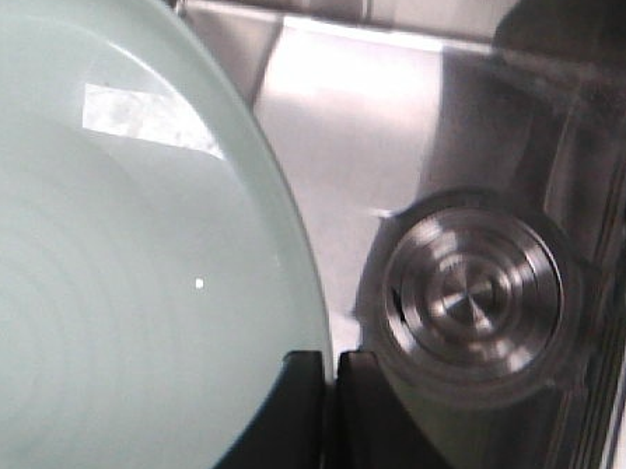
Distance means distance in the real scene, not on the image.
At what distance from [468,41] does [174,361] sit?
381 millimetres

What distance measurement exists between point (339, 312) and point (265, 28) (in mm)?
228

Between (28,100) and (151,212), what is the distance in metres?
0.043

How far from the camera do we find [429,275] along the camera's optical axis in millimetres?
464

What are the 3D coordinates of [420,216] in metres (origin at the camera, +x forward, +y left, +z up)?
(0.475, -0.073, 0.012)

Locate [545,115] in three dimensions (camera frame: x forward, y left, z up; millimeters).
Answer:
(461, -154, 79)

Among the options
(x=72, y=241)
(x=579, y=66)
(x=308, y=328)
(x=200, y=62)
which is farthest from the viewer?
(x=579, y=66)

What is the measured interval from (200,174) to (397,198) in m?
0.334

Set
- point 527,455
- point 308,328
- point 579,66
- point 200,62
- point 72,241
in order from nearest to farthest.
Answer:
point 200,62, point 308,328, point 72,241, point 527,455, point 579,66

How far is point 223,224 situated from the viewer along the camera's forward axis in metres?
0.158

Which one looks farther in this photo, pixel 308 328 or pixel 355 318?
pixel 355 318

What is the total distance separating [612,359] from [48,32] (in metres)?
0.203

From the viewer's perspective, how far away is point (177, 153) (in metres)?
0.162

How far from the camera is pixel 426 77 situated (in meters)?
0.493

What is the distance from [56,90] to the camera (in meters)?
0.171

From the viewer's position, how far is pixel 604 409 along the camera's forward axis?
24.1 cm

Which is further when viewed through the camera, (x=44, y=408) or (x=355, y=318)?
(x=355, y=318)

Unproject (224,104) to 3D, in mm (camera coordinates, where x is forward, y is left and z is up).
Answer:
(133, 17, 25)

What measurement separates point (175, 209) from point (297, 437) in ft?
0.280

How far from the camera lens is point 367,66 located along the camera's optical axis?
50.9 centimetres

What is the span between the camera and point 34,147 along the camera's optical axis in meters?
0.173

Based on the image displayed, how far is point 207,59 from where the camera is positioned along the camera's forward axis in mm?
124
